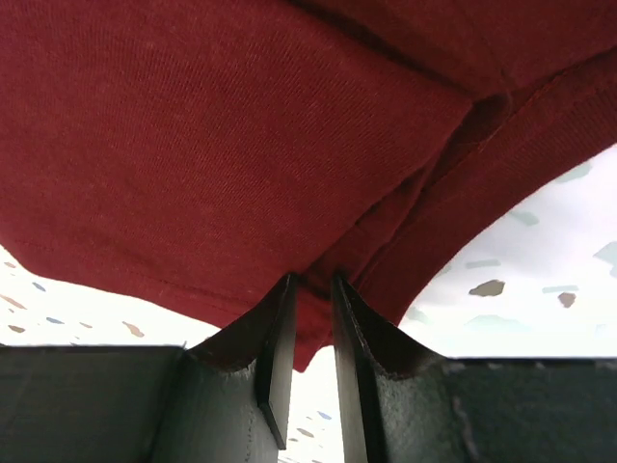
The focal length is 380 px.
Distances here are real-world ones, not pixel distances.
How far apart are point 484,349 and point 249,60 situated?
0.485 feet

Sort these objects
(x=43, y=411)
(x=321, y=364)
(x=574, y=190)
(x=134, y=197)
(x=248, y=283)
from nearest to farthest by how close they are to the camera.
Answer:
(x=43, y=411)
(x=574, y=190)
(x=134, y=197)
(x=248, y=283)
(x=321, y=364)

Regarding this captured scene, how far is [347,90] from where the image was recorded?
0.284 feet

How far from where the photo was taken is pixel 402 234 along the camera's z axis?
12.0cm

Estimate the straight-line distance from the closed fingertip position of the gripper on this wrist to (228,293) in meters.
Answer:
0.04

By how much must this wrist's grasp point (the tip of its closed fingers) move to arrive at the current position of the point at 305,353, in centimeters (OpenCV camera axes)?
(-0.4, 3.8, 3.5)

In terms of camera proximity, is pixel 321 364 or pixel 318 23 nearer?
pixel 318 23

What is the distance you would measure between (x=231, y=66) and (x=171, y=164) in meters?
0.04

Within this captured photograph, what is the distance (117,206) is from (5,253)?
12.5 cm

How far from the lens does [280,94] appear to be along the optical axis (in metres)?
0.09

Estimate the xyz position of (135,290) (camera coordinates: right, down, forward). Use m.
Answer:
(-0.084, 0.025, 0.176)

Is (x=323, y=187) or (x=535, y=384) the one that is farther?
(x=323, y=187)

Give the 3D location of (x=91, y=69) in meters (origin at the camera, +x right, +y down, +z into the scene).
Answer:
(-0.060, -0.045, 0.100)

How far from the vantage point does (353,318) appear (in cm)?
9.7

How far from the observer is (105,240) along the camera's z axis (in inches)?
5.87

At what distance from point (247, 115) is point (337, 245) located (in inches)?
2.09

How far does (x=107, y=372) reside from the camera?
3.3 centimetres

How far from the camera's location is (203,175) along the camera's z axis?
0.386 ft

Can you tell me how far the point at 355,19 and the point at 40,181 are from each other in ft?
0.40

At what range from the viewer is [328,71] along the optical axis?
0.276 feet

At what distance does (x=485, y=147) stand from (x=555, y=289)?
0.223 feet

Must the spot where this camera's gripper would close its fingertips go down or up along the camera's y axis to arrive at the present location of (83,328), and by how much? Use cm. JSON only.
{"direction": "down", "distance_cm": 4.6}

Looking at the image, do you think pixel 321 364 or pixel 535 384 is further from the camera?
pixel 321 364

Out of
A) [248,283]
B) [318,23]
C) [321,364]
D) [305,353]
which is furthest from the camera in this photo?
[321,364]

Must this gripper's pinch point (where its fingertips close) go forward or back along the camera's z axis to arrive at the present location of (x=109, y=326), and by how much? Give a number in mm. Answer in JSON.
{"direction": "forward", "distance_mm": 101}

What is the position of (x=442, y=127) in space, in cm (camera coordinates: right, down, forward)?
(3.0, -2.6, 8.9)

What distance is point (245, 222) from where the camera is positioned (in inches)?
5.09
